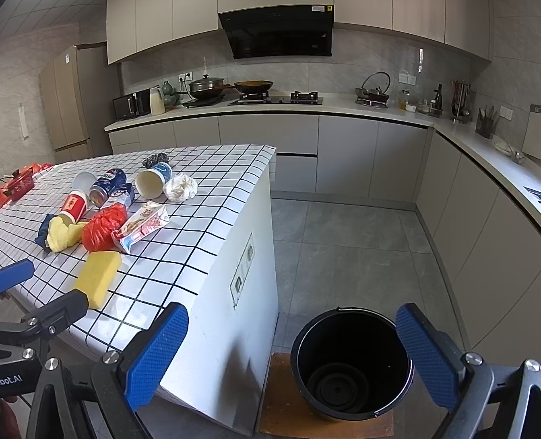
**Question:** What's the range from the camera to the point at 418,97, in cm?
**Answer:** About 174.8 cm from the camera.

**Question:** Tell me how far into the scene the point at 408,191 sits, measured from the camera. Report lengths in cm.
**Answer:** Around 178.1 cm.

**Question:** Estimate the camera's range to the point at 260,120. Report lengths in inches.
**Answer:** I'd estimate 67.8 in.

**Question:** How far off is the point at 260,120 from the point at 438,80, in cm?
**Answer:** It comes to 166.2 cm.

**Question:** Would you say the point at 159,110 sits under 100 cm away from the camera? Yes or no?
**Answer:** no

